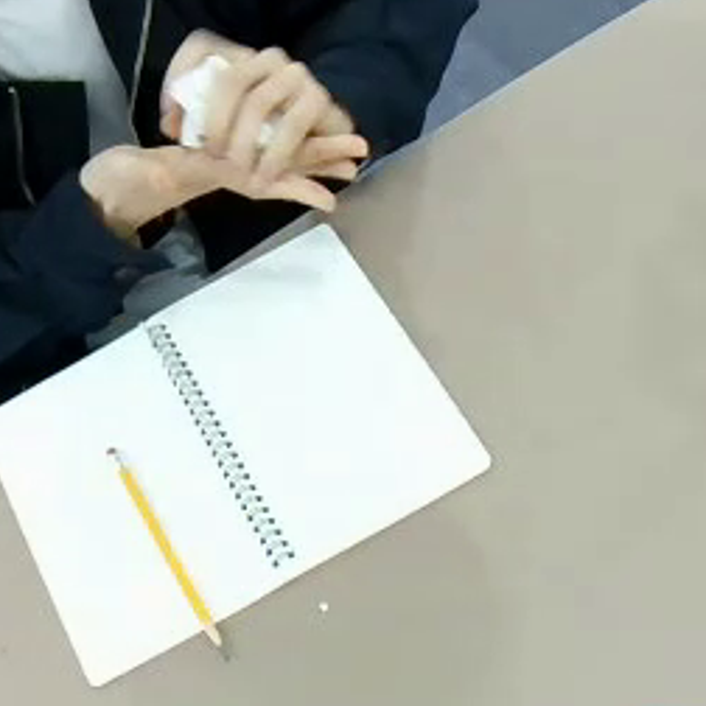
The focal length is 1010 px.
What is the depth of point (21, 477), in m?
0.661
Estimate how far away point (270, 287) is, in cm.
67.7
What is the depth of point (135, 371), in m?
0.673
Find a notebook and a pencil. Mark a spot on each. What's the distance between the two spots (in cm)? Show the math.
Notebook: at (275, 410), depth ~ 64.4 cm
Pencil: at (208, 626), depth ~ 59.9 cm
Difference in the image plane ~ 13.7 cm
Depth difference = 64.4 - 59.9 = 4.5 cm
Straight-line distance = sqrt(difference in the image plane**2 + depth difference**2) = sqrt(13.7**2 + 4.5**2) = 14.4 cm
